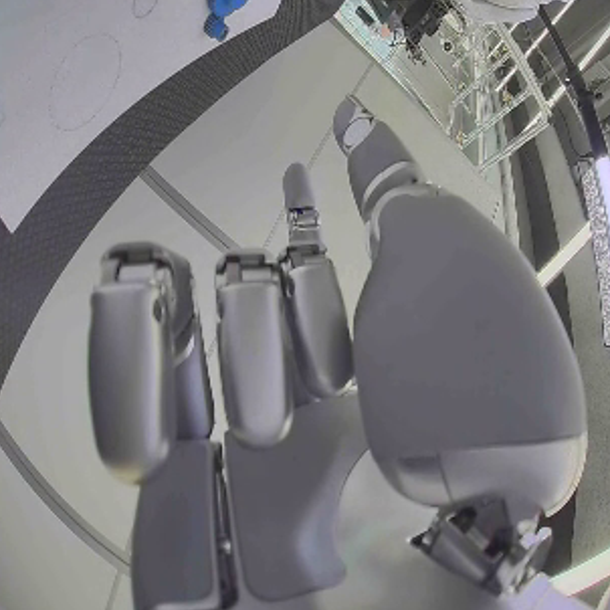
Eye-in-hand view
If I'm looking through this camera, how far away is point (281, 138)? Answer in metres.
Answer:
1.165 metres
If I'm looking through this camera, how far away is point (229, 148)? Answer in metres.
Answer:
1.036 metres
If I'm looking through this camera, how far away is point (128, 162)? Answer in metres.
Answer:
0.276 metres
